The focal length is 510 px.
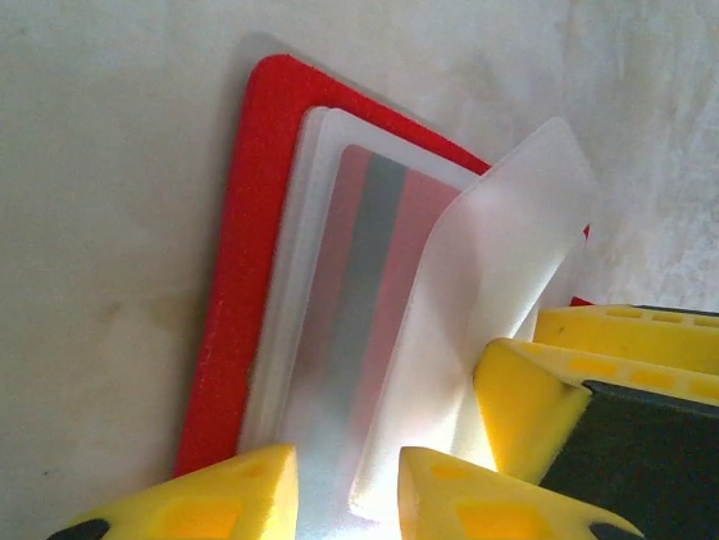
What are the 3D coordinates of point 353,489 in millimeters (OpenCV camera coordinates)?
(-1, 49, 110)

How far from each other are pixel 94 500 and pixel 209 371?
27 mm

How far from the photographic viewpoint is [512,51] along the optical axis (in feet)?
0.454

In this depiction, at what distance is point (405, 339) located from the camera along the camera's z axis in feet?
0.373

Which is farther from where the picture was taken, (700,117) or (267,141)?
(700,117)

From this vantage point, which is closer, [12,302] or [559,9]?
[12,302]

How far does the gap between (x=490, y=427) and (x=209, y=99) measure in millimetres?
100

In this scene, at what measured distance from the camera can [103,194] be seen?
6.9 cm

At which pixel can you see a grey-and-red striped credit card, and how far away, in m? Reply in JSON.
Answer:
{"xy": [372, 270], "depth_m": 0.101}

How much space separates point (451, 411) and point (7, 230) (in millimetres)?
110

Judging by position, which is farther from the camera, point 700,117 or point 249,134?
point 700,117

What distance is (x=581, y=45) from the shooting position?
167 mm

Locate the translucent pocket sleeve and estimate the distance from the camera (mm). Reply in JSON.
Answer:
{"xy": [506, 258], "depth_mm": 144}

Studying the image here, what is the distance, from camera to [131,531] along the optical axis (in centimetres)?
6.0

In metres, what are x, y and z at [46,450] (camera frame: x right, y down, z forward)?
(-0.045, 0.026, 0.070)

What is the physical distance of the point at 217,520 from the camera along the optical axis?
0.231 ft

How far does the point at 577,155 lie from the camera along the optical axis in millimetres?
180

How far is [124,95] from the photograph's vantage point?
69mm

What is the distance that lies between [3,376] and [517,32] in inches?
5.49
